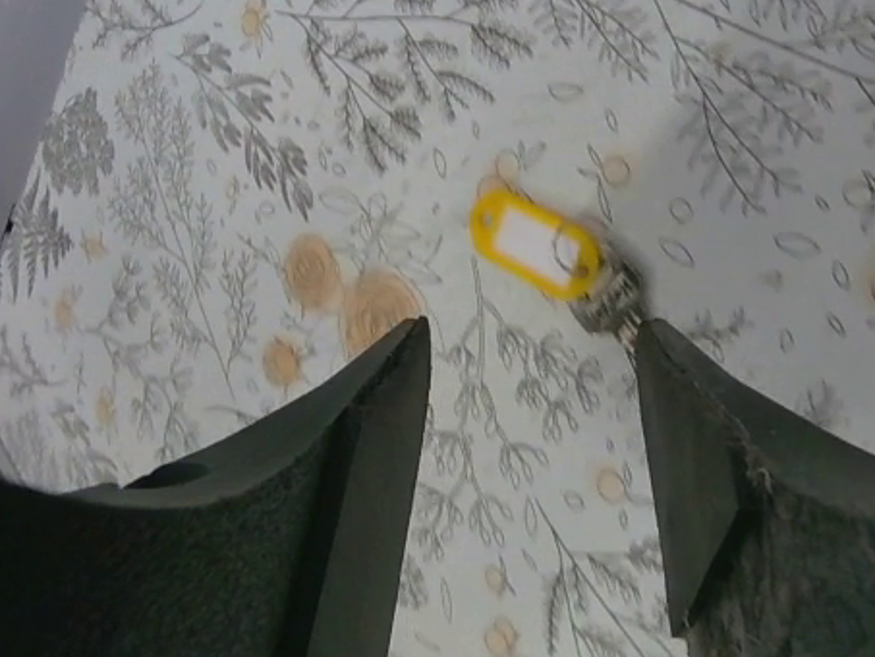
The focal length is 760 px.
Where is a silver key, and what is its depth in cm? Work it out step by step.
Location: (611, 310)
Endpoints: (597, 334), (632, 264)
Apparent span = sqrt((632 - 597)**2 + (334 - 264)**2) = 78 px
True span ~ 2.2 cm
Distance = focal length * true span / apparent span = 760 * 2.2 / 78 = 21.4 cm
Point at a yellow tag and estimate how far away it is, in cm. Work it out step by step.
Location: (545, 250)
Endpoints: (519, 275), (551, 211)
Apparent span = sqrt((551 - 519)**2 + (275 - 211)**2) = 72 px
True span ~ 2.2 cm
Distance = focal length * true span / apparent span = 760 * 2.2 / 72 = 23.2 cm
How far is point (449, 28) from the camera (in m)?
0.246
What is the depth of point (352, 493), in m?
0.089
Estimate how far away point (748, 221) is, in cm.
19.4
